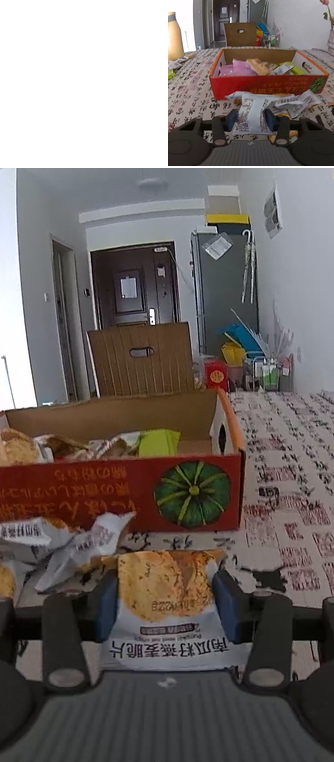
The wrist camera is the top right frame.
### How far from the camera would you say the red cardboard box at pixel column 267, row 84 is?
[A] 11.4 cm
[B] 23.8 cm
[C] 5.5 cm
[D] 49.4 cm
[B] 23.8 cm

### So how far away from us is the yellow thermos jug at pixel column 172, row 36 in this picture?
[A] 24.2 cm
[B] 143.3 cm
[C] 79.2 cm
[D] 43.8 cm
[D] 43.8 cm

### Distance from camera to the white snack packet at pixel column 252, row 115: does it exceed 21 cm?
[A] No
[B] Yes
[A] No

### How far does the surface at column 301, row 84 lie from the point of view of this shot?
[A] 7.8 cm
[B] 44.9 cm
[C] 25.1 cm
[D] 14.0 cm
[C] 25.1 cm

